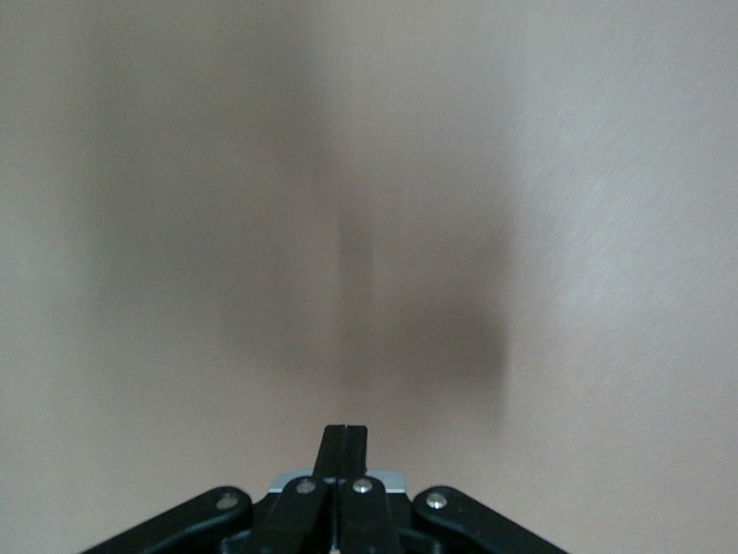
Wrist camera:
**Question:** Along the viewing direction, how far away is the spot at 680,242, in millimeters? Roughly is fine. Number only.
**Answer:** 160

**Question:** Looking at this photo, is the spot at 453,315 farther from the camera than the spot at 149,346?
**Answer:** Nope.

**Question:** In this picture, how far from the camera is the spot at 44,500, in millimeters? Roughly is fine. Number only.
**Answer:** 257

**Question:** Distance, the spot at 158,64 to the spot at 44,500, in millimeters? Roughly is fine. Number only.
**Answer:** 250

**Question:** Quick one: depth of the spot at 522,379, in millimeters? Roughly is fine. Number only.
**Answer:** 181

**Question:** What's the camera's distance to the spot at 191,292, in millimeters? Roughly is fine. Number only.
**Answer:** 213

